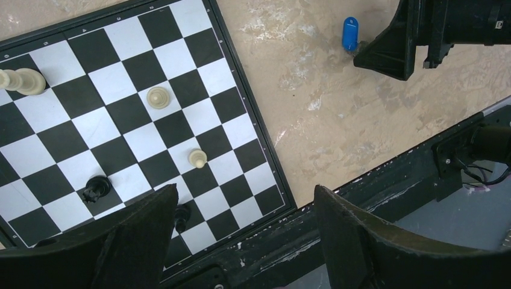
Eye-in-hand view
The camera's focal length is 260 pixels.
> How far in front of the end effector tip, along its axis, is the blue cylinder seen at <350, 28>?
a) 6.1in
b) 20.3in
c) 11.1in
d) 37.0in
c
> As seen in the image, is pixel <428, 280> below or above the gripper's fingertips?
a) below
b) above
a
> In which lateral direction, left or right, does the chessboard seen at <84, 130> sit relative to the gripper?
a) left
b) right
a
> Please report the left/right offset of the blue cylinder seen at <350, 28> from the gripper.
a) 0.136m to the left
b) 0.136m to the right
b
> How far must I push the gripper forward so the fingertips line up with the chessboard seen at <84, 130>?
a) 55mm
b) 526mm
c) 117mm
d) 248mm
c
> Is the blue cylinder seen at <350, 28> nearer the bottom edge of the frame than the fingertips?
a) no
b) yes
a
